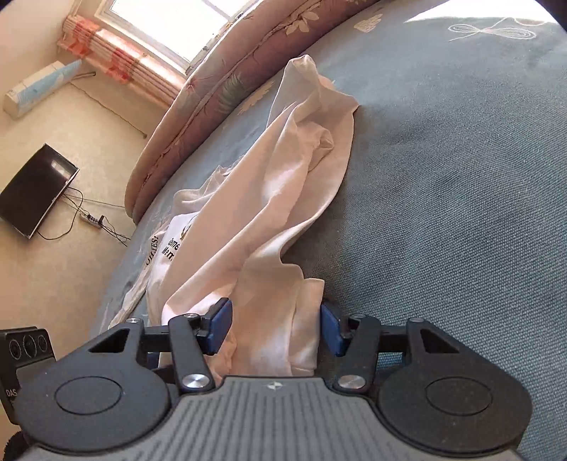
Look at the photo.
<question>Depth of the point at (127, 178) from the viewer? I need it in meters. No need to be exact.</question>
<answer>Depth: 2.05 m.</answer>
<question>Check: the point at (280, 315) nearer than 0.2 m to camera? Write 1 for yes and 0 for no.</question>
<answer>1</answer>
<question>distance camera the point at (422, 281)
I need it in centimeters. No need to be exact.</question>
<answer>I'd estimate 11 cm.</answer>
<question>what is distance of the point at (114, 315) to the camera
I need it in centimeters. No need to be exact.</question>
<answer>Its depth is about 66 cm.</answer>
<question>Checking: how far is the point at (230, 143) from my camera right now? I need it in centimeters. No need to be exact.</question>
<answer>Depth: 56 cm.</answer>
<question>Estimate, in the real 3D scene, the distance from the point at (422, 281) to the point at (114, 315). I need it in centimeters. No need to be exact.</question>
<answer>That's roughly 79 cm.</answer>
